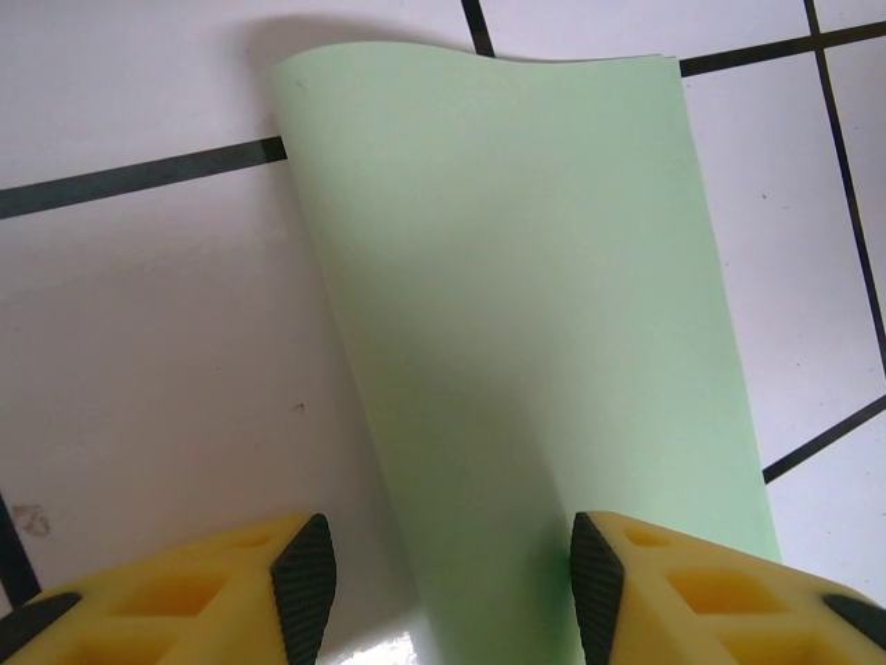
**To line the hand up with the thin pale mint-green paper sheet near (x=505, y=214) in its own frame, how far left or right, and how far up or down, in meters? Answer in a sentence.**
To line the gripper up with the thin pale mint-green paper sheet near (x=505, y=214) in its own frame, it should move 0.011 m to the right and 0.046 m up.

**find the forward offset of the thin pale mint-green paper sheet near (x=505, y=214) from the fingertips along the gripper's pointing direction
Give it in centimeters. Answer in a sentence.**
The remaining forward travel before the fingers are even with the thin pale mint-green paper sheet near (x=505, y=214) is 3.6 cm.

